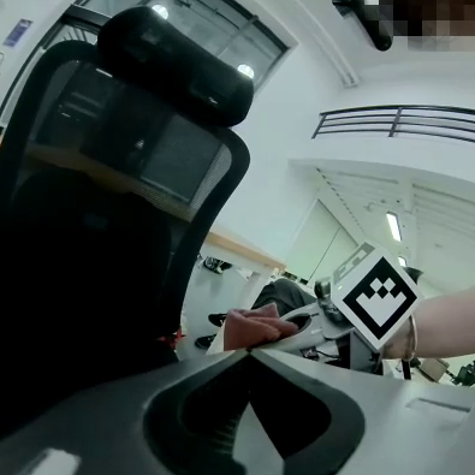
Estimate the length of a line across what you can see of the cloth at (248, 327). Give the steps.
Real size ≈ 8.0 cm
Edges: (221, 331), (288, 322)
Size in the image = √((288 − 221)² + (331 − 322)²) = 68 px
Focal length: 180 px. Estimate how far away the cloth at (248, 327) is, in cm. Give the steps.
Depth = focal length × real size ÷ size in the image = 180 × 8.0 ÷ 68 = 21.2 cm
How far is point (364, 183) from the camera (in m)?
2.808
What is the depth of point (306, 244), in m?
4.355
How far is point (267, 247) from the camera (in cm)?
363.8
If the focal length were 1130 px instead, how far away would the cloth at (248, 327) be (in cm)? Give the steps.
Depth = focal length × real size ÷ size in the image = 1130 × 8.0 ÷ 68 = 132.9 cm
